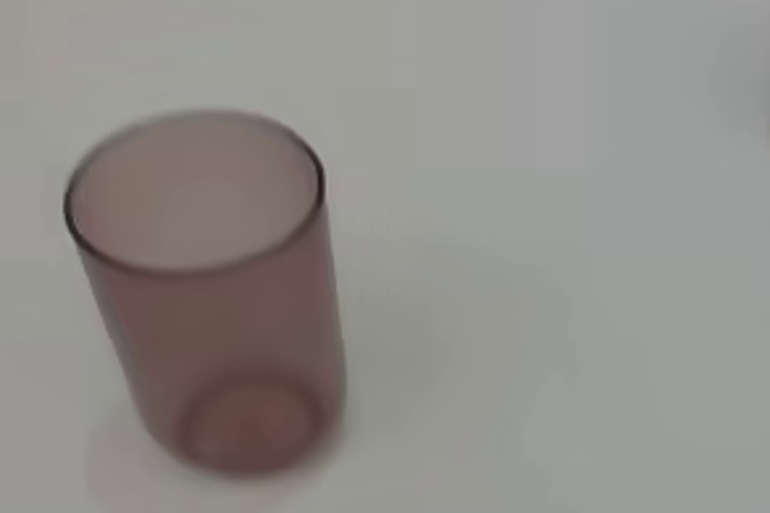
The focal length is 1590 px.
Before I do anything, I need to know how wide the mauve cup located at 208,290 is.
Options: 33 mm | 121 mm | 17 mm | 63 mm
63 mm
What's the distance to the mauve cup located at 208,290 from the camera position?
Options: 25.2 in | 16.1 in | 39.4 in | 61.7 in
16.1 in
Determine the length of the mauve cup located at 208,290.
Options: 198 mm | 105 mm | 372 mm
105 mm
